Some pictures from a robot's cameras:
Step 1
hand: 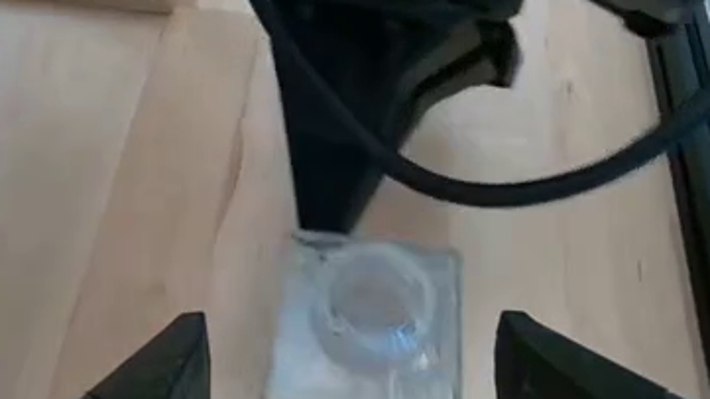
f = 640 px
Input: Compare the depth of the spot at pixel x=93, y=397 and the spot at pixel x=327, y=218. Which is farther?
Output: the spot at pixel x=327, y=218
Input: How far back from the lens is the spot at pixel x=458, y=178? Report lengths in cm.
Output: 28.8 centimetres
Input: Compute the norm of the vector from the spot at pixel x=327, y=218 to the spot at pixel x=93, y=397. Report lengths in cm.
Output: 13.3 centimetres
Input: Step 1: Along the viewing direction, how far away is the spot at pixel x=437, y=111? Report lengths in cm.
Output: 30.8 centimetres
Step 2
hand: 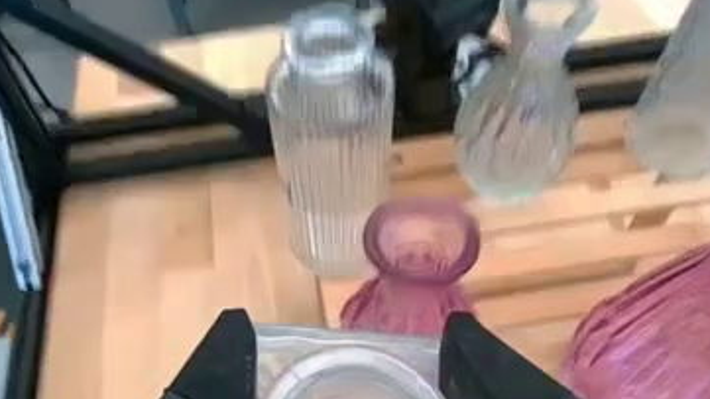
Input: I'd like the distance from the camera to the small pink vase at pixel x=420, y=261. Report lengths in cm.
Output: 21.0 centimetres
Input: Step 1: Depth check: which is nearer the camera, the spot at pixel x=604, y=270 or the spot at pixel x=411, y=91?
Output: the spot at pixel x=411, y=91
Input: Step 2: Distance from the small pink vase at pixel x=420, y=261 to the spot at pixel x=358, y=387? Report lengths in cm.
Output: 10.7 centimetres
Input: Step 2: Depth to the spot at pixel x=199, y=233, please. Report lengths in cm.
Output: 56.4 centimetres
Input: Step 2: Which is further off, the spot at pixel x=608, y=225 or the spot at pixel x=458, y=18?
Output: the spot at pixel x=458, y=18
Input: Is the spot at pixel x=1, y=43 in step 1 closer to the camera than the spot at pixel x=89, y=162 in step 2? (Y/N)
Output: Y
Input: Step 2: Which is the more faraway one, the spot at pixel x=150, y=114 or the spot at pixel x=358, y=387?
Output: the spot at pixel x=150, y=114
